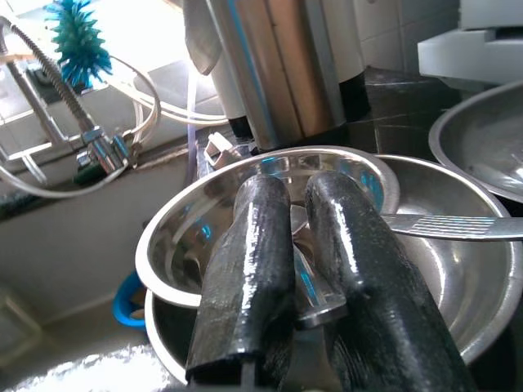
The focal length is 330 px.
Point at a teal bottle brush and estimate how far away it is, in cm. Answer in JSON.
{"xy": [84, 59], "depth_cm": 35.3}
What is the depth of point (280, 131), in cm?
34.6
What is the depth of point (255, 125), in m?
0.352
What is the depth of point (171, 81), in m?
0.521
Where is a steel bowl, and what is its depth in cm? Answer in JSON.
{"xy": [178, 238], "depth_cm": 19.6}
